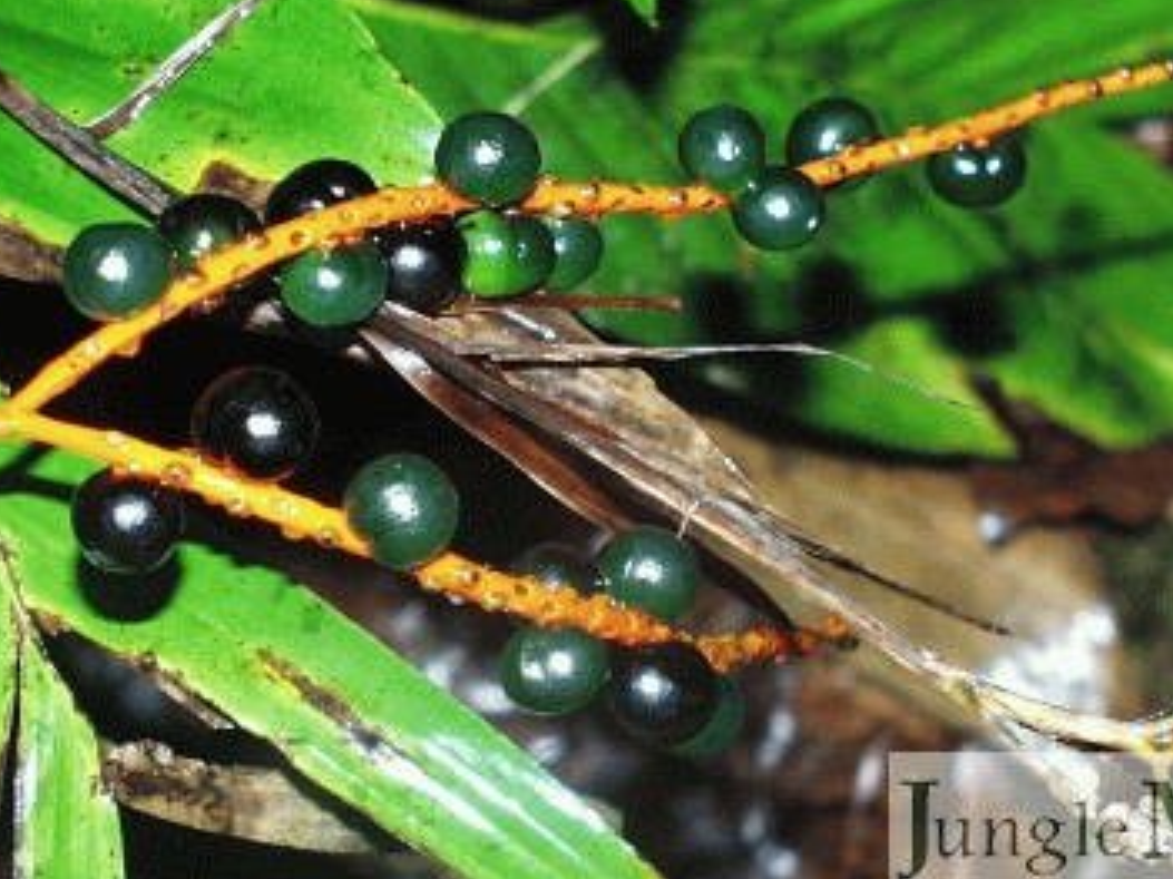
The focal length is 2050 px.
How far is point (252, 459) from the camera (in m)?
0.18
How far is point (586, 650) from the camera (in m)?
0.18
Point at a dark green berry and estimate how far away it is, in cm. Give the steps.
Pixel: (255, 422)
Endpoints: (192, 412), (315, 432)
Span in the image = √((315 − 192)² + (432 − 412)²) = 125 px
Actual span ≈ 1.1 cm
Distance = focal length × actual span ÷ span in the image = 2050 × 1.1 ÷ 125 = 18.0 cm
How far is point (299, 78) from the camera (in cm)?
21.3
